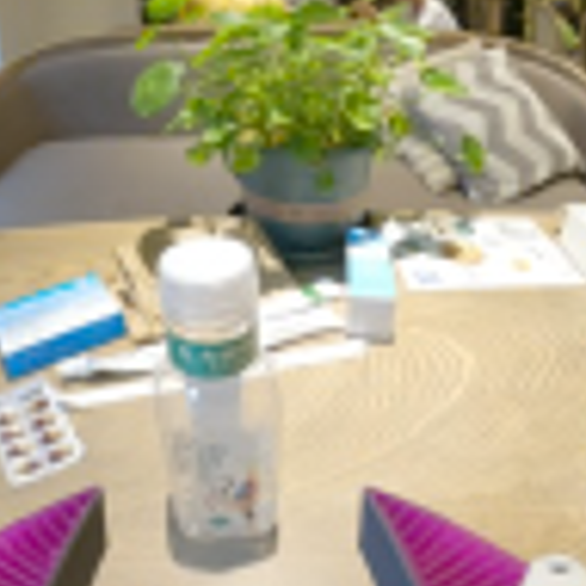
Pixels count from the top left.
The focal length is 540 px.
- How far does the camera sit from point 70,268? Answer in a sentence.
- From the viewpoint of this photo, point 70,268 is 51.5 centimetres away.
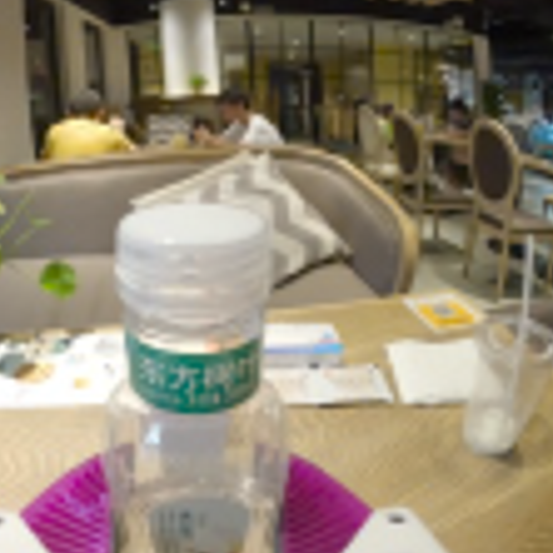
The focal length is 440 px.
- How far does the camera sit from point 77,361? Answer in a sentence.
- From the viewpoint of this photo, point 77,361 is 46.6 centimetres away.
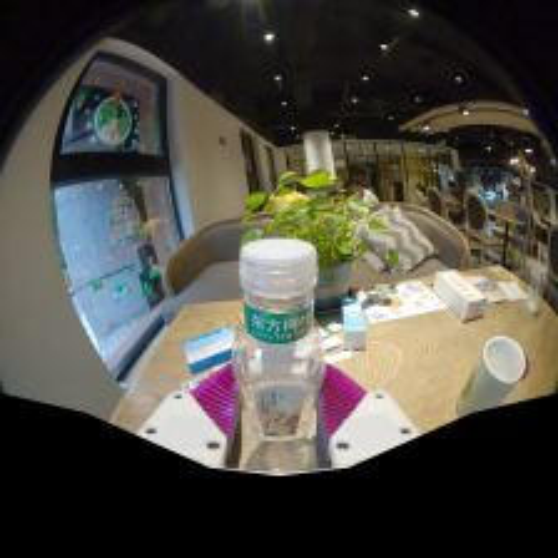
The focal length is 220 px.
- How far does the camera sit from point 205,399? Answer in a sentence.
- From the viewpoint of this photo, point 205,399 is 9.6 centimetres away.
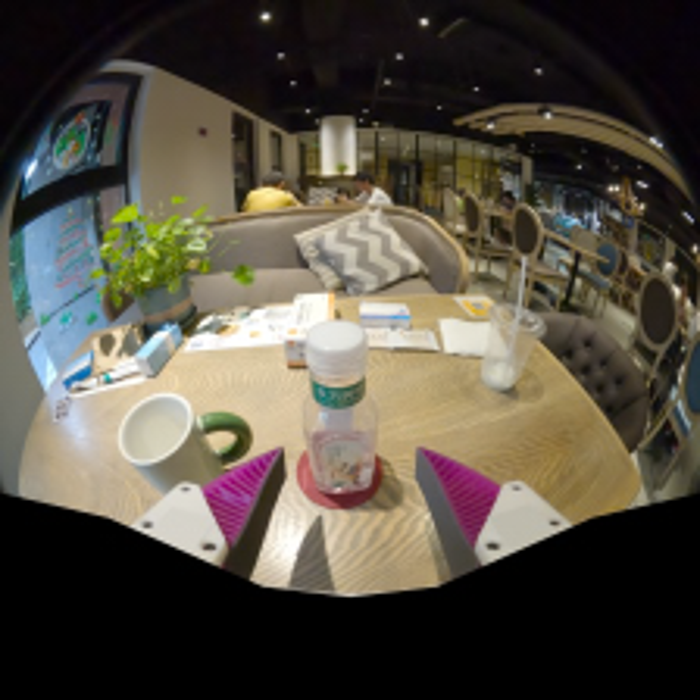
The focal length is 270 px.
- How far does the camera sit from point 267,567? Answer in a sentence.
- From the viewpoint of this photo, point 267,567 is 17.2 centimetres away.
